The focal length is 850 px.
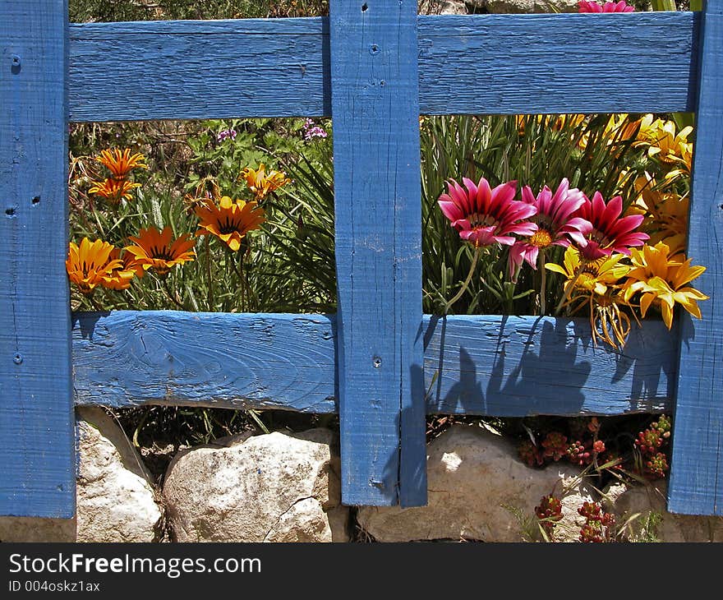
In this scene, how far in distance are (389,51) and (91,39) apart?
2.35 ft

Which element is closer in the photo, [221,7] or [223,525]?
[223,525]

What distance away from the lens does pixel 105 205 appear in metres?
3.29

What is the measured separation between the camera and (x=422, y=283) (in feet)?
7.29

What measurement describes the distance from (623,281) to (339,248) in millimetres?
701

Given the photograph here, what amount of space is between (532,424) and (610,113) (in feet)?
2.78

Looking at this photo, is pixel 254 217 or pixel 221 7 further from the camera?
pixel 221 7

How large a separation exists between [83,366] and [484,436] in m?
1.07

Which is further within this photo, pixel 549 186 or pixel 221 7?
pixel 221 7

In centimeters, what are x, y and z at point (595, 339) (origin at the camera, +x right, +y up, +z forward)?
(57, -10, 207)

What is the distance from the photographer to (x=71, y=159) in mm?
3518

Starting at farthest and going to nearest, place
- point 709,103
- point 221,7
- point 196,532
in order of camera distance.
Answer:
point 221,7 → point 196,532 → point 709,103

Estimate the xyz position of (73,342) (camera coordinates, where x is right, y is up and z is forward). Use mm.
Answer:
(-739, -109, 2180)

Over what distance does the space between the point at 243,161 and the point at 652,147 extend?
1.53 metres

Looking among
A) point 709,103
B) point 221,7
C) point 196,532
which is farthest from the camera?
point 221,7

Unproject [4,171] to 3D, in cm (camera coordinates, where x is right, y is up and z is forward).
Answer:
(-86, 31, 205)

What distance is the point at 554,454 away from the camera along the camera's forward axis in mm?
2205

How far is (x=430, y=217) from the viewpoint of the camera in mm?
2252

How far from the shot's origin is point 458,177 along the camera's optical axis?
2.32m

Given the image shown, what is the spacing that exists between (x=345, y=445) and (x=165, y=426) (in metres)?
0.65

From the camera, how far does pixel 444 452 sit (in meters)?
2.26

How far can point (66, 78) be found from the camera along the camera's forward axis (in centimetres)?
203

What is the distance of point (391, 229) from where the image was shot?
6.62ft
